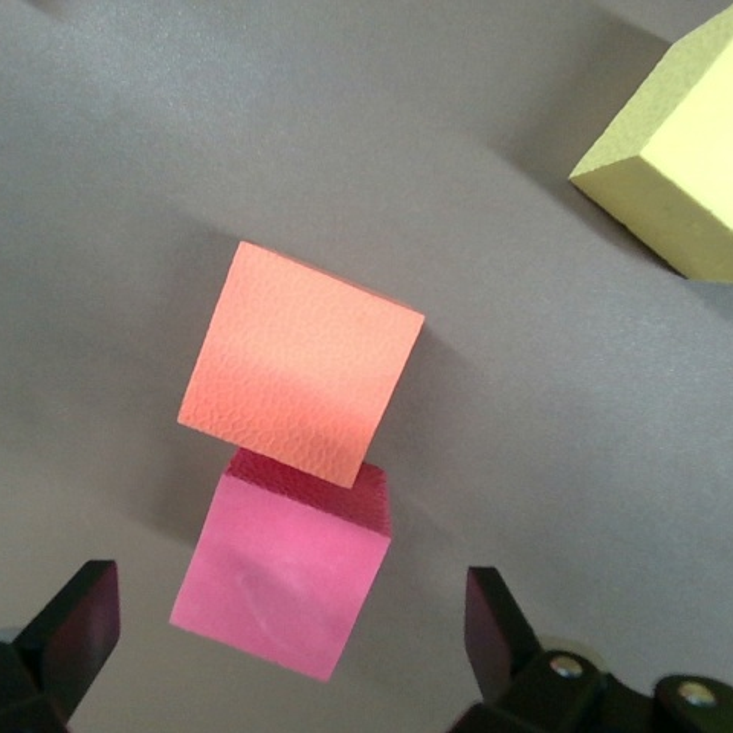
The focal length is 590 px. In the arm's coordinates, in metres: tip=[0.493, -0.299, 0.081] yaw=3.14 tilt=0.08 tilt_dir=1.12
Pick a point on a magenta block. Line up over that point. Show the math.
Magenta block: pixel (292, 542)
Spot straight below the gripper: (302, 546)
Error right in the image ≈ -0.003 m
Error up in the image ≈ 0.001 m
Image right, in the arm's axes = (cos(yaw), sin(yaw)) = (cos(3.14), sin(3.14)) = (-1.000, 0.002)
Image up, in the arm's axes = (-sin(yaw), cos(yaw)) = (-0.002, -1.000)
Move = error right × image right + error up × image up = -0.003 × (-1.000, 0.002) + 0.001 × (-0.002, -1.000) = (0.003, -0.001) m
Goal = tip + move = (0.493, -0.299) + (0.003, -0.001) = (0.496, -0.300) m
Length of the move = √(0.003² + (-0.001)²) = 0.003 m
Lined up to begin with (within 0.02 m)? 0.003 < 0.02, so yes
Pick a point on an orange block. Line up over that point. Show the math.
Orange block: pixel (303, 355)
Spot straight below the gripper: (302, 546)
Error right in the image ≈ 0.003 m
Error up in the image ≈ 0.064 m
Image right, in the arm's axes = (cos(yaw), sin(yaw)) = (cos(3.14), sin(3.14)) = (-1.000, 0.002)
Image up, in the arm's axes = (-sin(yaw), cos(yaw)) = (-0.002, -1.000)
Move = error right × image right + error up × image up = 0.003 × (-1.000, 0.002) + 0.064 × (-0.002, -1.000) = (-0.003, -0.064) m
Goal = tip + move = (0.493, -0.299) + (-0.003, -0.064) = (0.490, -0.363) m
Length of the move = √((-0.003)² + (-0.064)²) = 0.064 m
Lined up to begin with (within 0.02 m)? 0.064 ≥ 0.02, so no
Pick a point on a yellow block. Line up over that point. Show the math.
Yellow block: pixel (703, 167)
Spot straight below the gripper: (302, 546)
Error right in the image ≈ 0.119 m
Error up in the image ≈ 0.116 m
Image right, in the arm's axes = (cos(yaw), sin(yaw)) = (cos(3.14), sin(3.14)) = (-1.000, 0.002)
Image up, in the arm's axes = (-sin(yaw), cos(yaw)) = (-0.002, -1.000)
Move = error right × image right + error up × image up = 0.119 × (-1.000, 0.002) + 0.116 × (-0.002, -1.000) = (-0.119, -0.116) m
Goal = tip + move = (0.493, -0.299) + (-0.119, -0.116) = (0.374, -0.415) m
Length of the move = √((-0.119)² + (-0.116)²) = 0.166 m
Lined up to begin with (within 0.02 m)? 0.166 ≥ 0.02, so no
